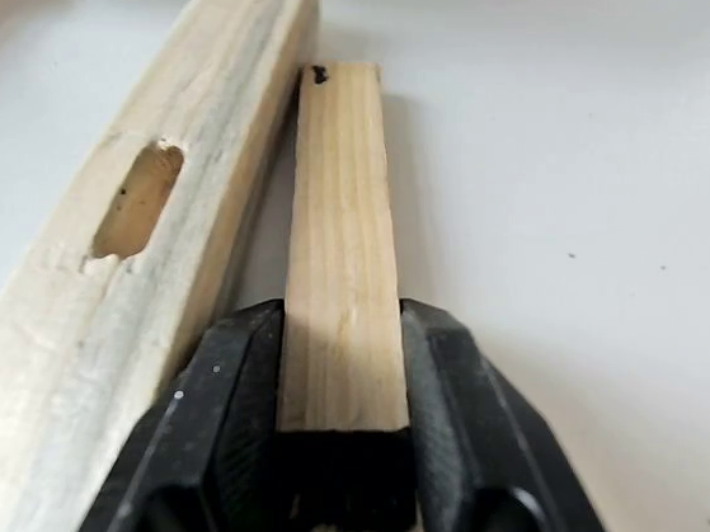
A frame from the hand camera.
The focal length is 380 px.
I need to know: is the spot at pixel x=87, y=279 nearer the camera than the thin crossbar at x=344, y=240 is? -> yes
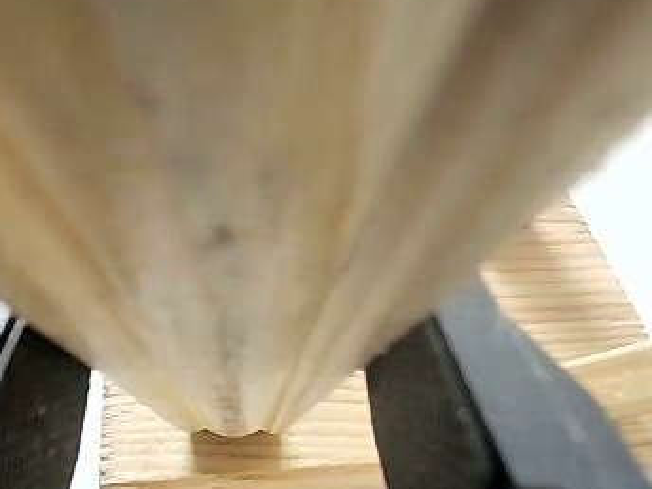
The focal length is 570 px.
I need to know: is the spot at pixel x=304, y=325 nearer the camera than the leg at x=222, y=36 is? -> no
